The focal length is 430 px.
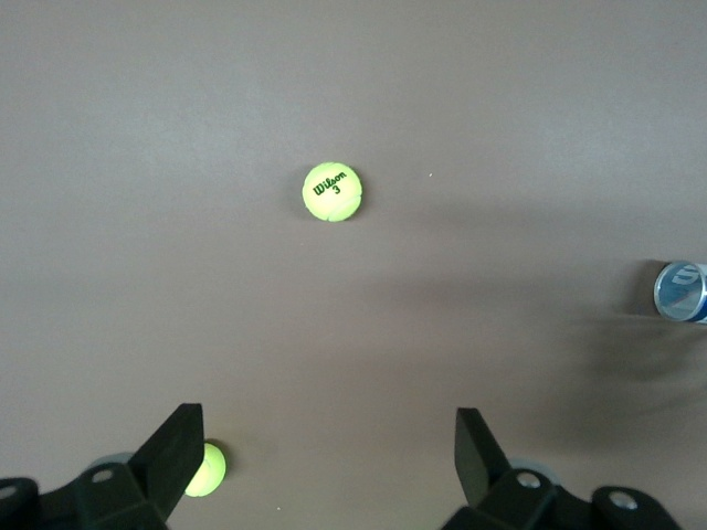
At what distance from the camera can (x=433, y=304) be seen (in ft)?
1.867

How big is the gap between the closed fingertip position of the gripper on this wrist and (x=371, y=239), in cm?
40.1

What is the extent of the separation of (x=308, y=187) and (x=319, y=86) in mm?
129

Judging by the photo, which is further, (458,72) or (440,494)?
(440,494)

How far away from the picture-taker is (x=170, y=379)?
0.593 m

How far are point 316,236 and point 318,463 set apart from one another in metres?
0.332

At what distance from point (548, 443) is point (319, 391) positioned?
339 mm

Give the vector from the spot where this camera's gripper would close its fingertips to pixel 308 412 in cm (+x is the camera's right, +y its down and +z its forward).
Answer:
(-5.8, 13.9, 43.9)

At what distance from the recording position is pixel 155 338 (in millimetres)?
580

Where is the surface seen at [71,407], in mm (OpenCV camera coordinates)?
(-406, 197, 603)

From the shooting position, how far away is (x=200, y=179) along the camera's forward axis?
535mm

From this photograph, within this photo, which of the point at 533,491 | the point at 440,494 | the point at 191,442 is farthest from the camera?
the point at 440,494

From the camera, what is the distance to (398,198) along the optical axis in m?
0.540

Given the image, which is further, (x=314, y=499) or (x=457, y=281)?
(x=314, y=499)

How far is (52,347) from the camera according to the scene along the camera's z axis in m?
0.583

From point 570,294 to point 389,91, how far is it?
35.2cm

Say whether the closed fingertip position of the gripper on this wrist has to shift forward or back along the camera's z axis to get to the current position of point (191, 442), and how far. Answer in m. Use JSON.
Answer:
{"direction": "back", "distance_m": 0.020}

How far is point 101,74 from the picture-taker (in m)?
0.509

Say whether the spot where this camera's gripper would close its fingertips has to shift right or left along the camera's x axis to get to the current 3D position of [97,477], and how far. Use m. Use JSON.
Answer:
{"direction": "left", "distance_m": 0.055}

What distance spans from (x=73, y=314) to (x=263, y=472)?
13.58 inches

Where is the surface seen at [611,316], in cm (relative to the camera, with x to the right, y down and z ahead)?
(34.3, 6.3, 57.3)

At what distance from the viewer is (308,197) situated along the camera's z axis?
1.605ft

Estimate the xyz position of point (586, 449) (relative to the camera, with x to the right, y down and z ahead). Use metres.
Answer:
(0.332, 0.262, 0.616)

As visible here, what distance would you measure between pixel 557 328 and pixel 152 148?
57.4cm

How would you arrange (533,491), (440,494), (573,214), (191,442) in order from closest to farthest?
(533,491), (191,442), (573,214), (440,494)

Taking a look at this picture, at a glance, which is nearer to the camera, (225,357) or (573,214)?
(573,214)

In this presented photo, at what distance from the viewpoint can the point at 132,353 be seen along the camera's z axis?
1.920 feet
